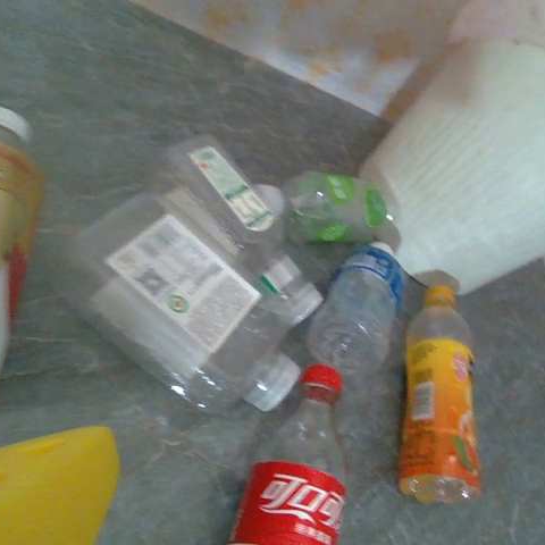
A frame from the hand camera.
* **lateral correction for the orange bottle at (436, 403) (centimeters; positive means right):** +8
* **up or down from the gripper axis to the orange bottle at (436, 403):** down
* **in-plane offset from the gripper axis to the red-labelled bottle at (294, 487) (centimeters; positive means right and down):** [-2, +15]
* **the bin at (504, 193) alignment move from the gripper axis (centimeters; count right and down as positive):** [+16, +4]
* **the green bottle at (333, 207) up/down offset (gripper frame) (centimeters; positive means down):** +5
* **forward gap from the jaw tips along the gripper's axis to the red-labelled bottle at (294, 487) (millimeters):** 106
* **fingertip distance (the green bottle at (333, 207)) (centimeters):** 33
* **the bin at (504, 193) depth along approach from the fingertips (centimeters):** 34
